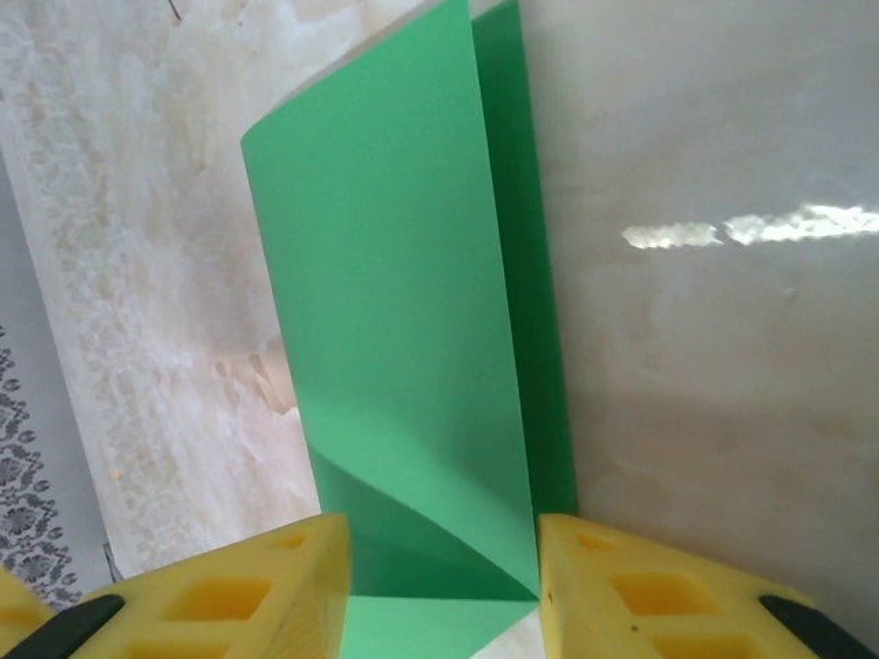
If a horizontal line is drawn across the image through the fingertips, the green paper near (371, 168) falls above it.
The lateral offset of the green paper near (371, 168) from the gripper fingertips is 1.4 centimeters to the left.
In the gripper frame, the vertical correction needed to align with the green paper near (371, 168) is 5.5 centimeters up.
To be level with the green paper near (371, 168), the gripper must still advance 4.5 centimeters.
